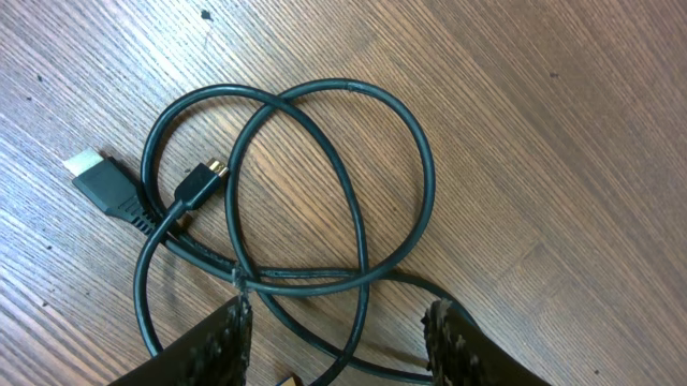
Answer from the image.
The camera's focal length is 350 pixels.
Guess how far pixel x=193, y=186 is from the lens.
(A) 4.0 inches (B) 17.9 inches (C) 6.5 inches (D) 10.8 inches
C
Guess how far pixel x=22, y=36 is from the lens.
(A) 3.8 inches (B) 2.3 inches (C) 6.3 inches
C
Guess how far pixel x=570, y=133 is from the lens.
(A) 38.3 inches (B) 8.6 inches (C) 18.2 inches
B
